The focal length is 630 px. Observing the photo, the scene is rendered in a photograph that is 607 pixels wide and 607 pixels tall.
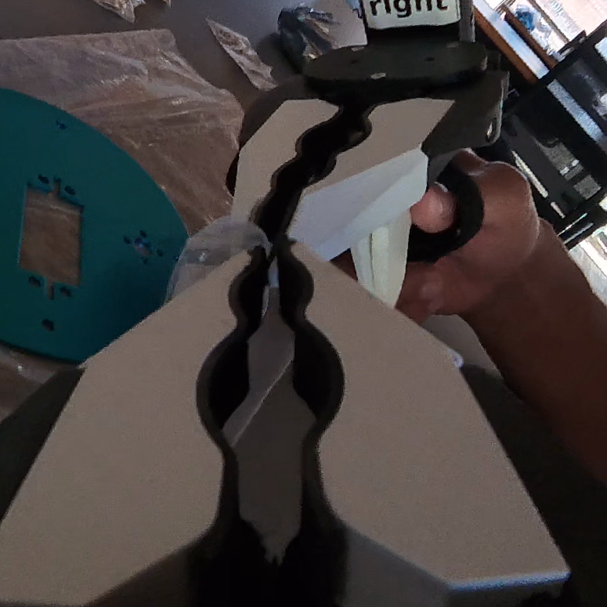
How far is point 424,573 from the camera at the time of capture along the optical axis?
6.7 cm

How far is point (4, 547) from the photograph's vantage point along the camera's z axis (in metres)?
0.068

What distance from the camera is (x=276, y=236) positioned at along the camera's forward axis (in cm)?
17.3

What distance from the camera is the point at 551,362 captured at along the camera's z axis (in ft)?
1.198

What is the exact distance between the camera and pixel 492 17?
249.2 centimetres

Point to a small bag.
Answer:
(211, 258)

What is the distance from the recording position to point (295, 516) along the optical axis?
8.41 inches

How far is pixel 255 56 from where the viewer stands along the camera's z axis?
0.438 meters

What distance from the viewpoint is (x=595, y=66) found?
6.862 ft
